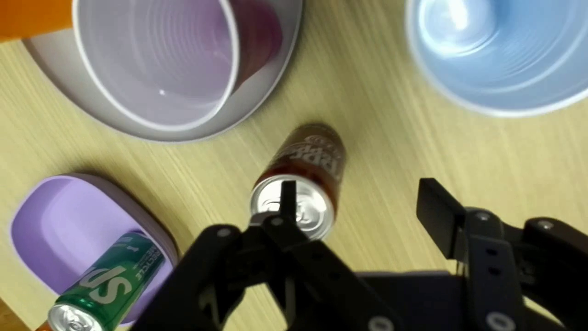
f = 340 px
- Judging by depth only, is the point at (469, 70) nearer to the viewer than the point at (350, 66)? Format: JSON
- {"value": true}
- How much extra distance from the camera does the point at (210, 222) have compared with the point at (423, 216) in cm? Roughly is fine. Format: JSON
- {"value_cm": 20}
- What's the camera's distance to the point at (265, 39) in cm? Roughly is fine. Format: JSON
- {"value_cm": 22}
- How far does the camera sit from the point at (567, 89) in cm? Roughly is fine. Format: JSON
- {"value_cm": 15}
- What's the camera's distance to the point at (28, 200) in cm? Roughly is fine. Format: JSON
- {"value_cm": 38}
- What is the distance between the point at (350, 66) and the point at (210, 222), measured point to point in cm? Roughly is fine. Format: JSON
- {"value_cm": 22}
